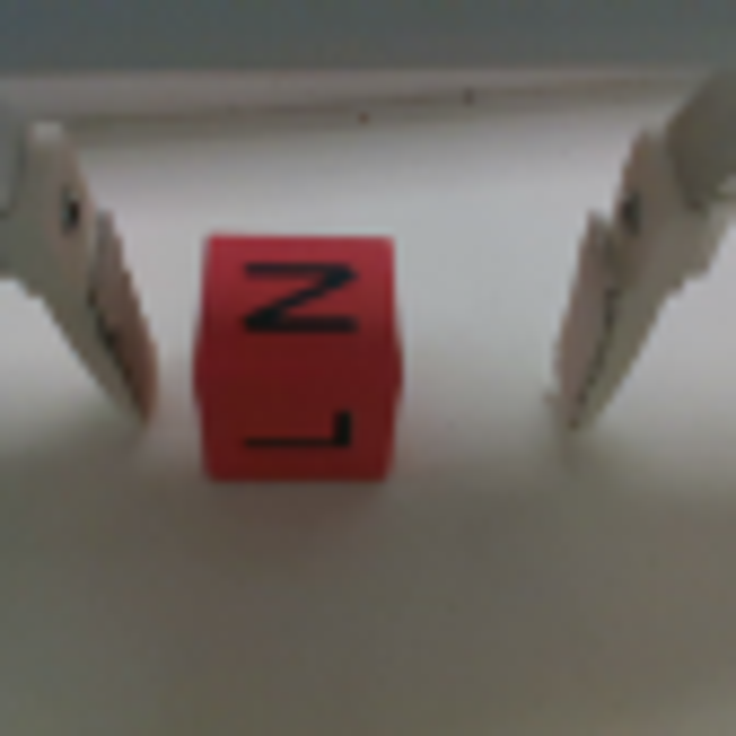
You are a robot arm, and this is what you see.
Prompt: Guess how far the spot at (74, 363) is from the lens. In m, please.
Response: About 0.193 meters from the camera.

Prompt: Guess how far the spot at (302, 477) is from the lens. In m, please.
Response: About 0.176 meters from the camera.

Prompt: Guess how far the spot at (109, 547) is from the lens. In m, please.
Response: About 0.167 meters from the camera.

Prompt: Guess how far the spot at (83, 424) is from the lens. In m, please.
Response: About 0.183 meters from the camera.

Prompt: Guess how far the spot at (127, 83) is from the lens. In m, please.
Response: About 0.233 meters from the camera.

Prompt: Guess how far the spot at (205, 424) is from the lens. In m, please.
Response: About 0.161 meters from the camera.

